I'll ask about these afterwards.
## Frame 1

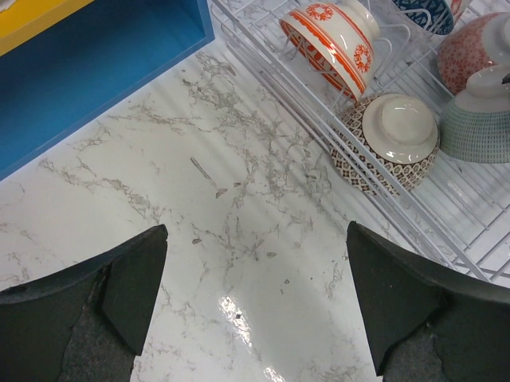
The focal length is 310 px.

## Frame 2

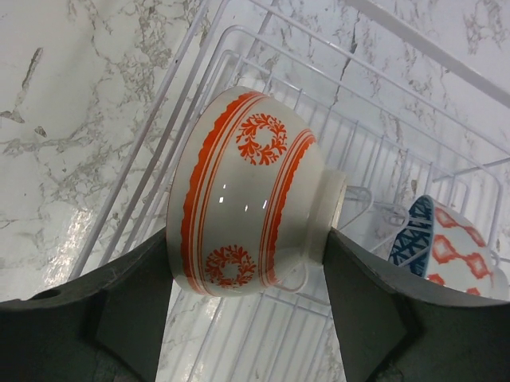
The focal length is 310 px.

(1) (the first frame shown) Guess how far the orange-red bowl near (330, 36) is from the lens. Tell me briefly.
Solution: That's 26.5 centimeters.
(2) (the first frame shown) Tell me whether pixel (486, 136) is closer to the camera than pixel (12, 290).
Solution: nope
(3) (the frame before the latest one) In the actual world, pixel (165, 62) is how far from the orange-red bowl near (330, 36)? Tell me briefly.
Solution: Looks like 22.5 centimeters.
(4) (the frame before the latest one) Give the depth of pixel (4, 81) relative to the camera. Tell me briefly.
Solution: About 39.0 centimeters from the camera.
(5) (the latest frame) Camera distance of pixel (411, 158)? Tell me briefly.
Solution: It's about 32.3 centimeters away.
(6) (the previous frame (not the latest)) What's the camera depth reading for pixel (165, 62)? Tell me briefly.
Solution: 39.4 centimeters from the camera.
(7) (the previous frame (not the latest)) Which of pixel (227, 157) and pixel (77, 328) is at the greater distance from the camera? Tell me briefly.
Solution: Pixel (227, 157), by depth.
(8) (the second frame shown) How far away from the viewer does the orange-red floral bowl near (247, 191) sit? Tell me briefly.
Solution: 12.2 centimeters from the camera.
